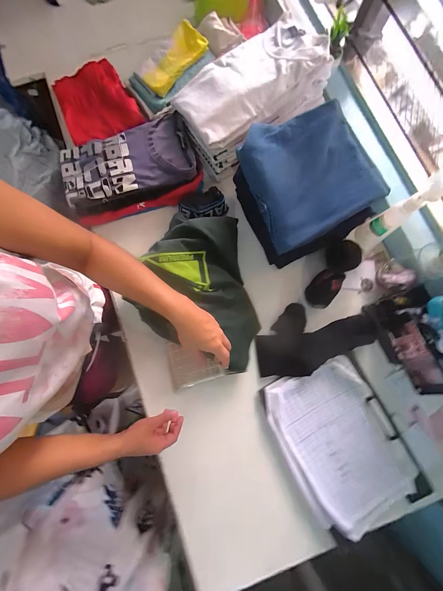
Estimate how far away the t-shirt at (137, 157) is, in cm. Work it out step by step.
Edges: (65, 195), (194, 151)
True size: about 33.1 cm
Size in the image = sqrt((194 - 65)^2 + (195 - 151)^2) = 136 px
Focal length: about 240 px
Depth = focal length * true size / size in the image = 240 * 33.1 / 136 = 58.4 cm
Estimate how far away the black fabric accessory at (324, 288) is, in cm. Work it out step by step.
Edges: (338, 272), (312, 307)
True size: about 10.2 cm
Size in the image = sqrt((338 - 312)^2 + (307 - 272)^2) = 44 px
Depth = focal length * true size / size in the image = 240 * 10.2 / 44 = 55.6 cm
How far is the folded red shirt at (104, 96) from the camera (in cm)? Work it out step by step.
Edges: (85, 63), (115, 135)
True size: about 20.7 cm
Size in the image = sqrt((115 - 85)^2 + (135 - 63)^2) = 78 px
Depth = focal length * true size / size in the image = 240 * 20.7 / 78 = 63.7 cm
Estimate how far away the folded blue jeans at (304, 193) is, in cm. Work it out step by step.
Edges: (269, 261), (389, 189)
True size: about 29.0 cm
Size in the image = sqrt((389 - 269)^2 + (261 - 189)^2) = 140 px
Depth = focal length * true size / size in the image = 240 * 29.0 / 140 = 49.7 cm
